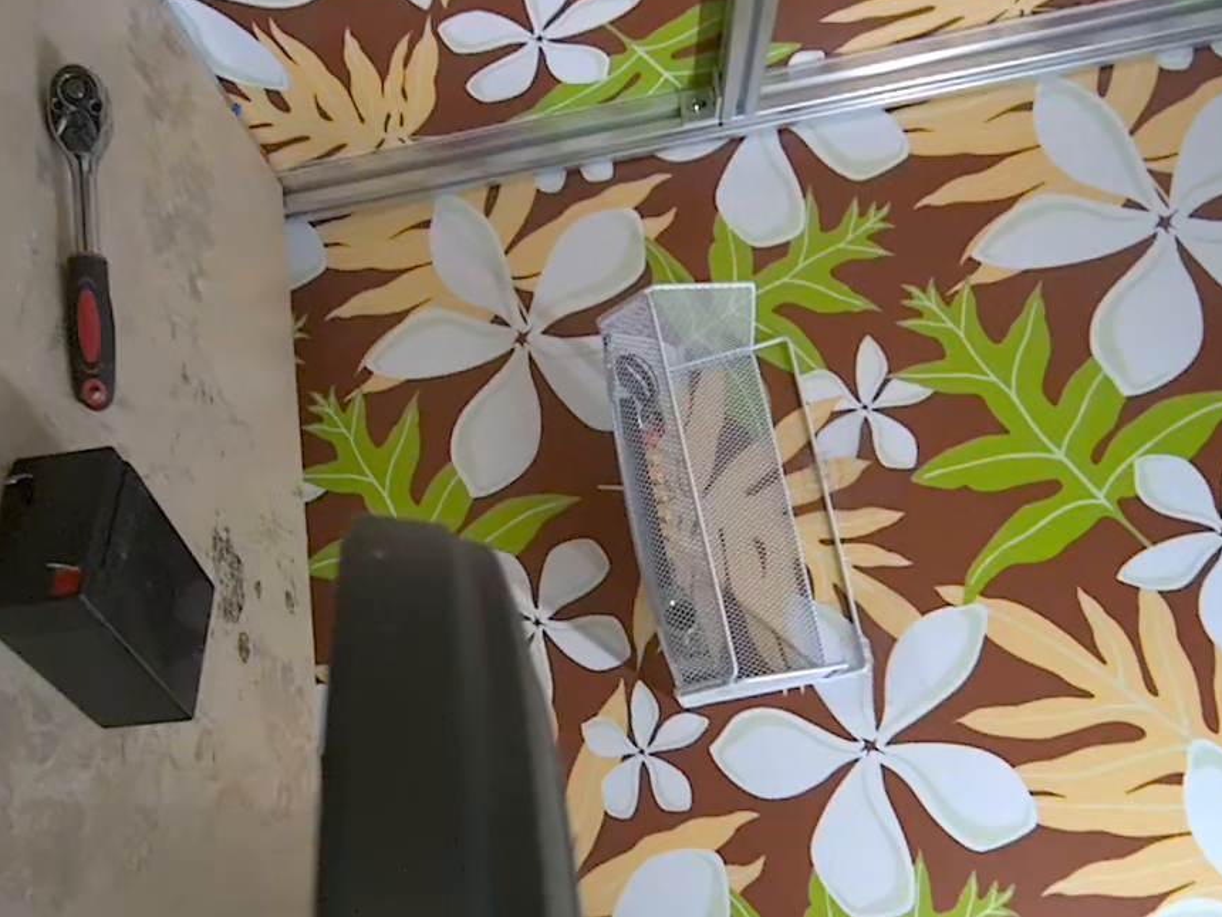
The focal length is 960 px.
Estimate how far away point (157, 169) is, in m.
0.560
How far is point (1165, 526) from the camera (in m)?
0.707
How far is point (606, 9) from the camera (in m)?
0.707
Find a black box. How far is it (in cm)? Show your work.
Location: (94, 589)
Endpoints: (3, 490), (197, 685)
Size in the image = √((197 - 3)² + (685 - 490)²) = 275 px
Real size ≈ 11.0 cm
Depth = focal length × real size / size in the image = 960 × 11.0 / 275 = 38.4 cm
